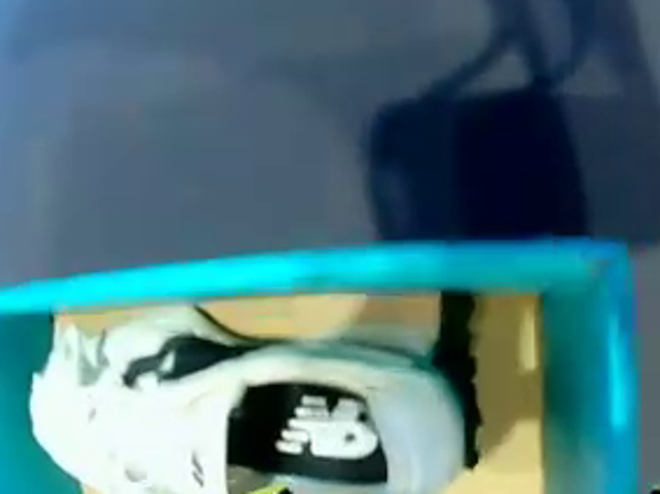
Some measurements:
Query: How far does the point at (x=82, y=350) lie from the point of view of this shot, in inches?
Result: 10.0 in.
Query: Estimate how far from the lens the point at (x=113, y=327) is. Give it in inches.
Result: 13.0 in.
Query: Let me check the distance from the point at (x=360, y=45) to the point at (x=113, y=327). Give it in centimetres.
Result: 25.2 cm.
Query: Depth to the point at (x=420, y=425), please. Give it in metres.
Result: 0.170 m.
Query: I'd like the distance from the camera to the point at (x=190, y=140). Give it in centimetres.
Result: 33.0 cm.
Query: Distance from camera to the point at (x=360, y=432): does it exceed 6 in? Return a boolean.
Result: True
